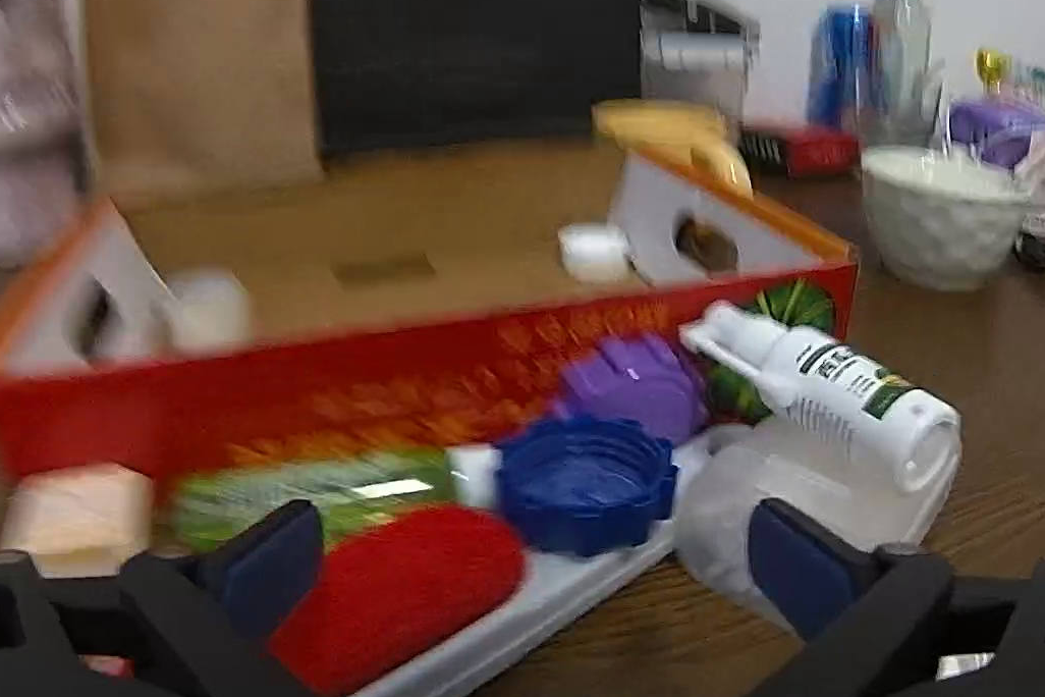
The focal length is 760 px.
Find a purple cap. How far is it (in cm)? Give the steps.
Pixel: (641, 380)
Endpoints: (568, 366), (702, 397)
Span in the image = sqrt((702 - 568)^2 + (397 - 366)^2) = 138 px
True span ≈ 4.7 cm
Distance from the camera = focal length * true span / span in the image = 760 * 4.7 / 138 = 25.9 cm
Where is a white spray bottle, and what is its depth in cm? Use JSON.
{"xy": [884, 426], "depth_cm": 18.6}
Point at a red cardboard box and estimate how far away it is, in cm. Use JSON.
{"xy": [453, 362], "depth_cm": 24.5}
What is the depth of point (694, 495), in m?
0.220
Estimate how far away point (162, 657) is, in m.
0.074
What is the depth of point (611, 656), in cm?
19.9
